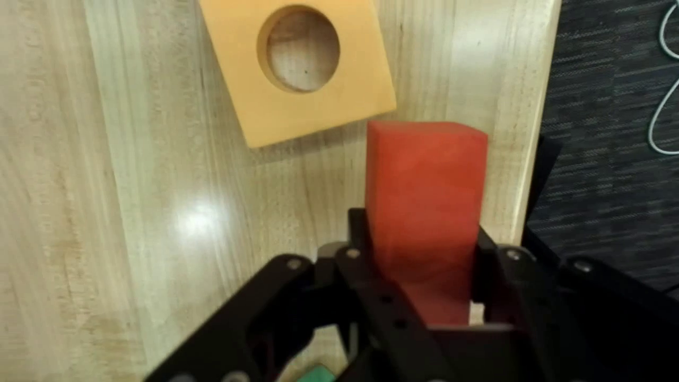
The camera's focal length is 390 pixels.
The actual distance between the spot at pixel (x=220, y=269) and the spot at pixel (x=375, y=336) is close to 17.5 centimetres.
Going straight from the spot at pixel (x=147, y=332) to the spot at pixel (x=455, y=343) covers 23.1 centimetres.
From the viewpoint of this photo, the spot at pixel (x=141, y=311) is 24.9 centimetres away.
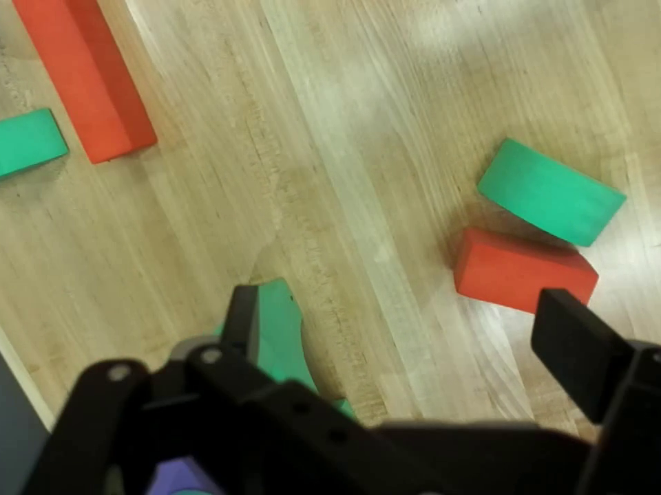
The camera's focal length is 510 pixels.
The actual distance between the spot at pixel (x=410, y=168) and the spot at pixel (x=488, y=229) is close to 6.8 centimetres.
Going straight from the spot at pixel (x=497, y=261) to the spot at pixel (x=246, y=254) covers 18.2 centimetres.
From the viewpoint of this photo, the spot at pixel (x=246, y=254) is 38.9 centimetres away.
